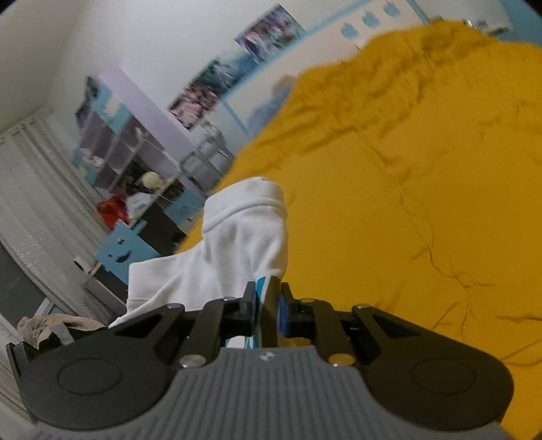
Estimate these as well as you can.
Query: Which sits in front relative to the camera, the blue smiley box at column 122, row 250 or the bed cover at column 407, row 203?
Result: the bed cover
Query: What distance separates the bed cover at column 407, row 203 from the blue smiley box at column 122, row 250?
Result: roughly 1.88 metres
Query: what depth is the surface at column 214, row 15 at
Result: roughly 1.25 metres
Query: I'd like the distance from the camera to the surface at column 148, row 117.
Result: roughly 1.78 metres
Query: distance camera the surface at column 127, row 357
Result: roughly 0.05 metres
